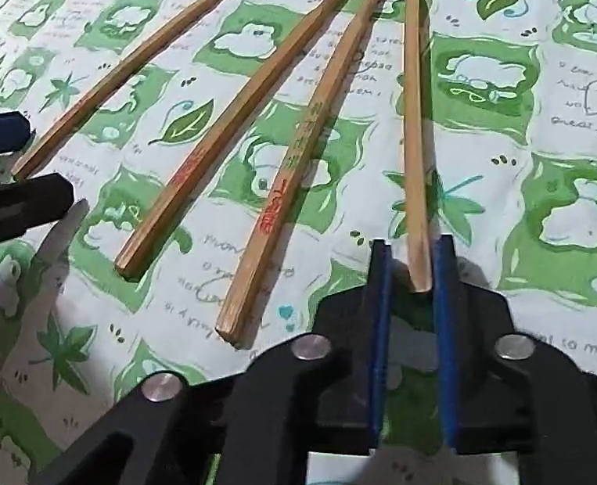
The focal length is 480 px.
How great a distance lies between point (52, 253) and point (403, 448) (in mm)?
135

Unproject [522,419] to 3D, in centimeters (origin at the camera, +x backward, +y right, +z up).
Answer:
(-6.7, 3.3, -3.0)

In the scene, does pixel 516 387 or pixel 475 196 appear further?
pixel 475 196

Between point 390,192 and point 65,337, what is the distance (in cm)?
11.8

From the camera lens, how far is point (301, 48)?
180 millimetres

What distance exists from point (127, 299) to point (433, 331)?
93 millimetres

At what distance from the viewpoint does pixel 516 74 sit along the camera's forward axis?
14.3cm

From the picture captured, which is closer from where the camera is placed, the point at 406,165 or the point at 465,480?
the point at 465,480

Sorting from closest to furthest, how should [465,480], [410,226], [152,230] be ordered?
1. [465,480]
2. [410,226]
3. [152,230]

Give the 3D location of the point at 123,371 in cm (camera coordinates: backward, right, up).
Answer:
(-13.7, -5.4, -4.1)

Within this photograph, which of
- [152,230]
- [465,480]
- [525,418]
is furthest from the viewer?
[152,230]

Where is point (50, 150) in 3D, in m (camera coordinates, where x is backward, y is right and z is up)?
(-0.195, -0.114, 0.034)

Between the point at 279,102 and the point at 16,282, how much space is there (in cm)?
12.5

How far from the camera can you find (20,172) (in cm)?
19.0

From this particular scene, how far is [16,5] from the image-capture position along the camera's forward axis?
291mm

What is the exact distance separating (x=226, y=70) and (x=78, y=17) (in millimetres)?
136

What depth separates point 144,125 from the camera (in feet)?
0.601

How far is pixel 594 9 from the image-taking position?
14.6 centimetres

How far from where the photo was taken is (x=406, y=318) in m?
0.122

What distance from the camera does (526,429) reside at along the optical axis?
6.6 centimetres

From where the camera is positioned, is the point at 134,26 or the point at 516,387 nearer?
the point at 516,387

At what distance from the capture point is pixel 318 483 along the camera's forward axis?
109 millimetres

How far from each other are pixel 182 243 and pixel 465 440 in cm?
10.8
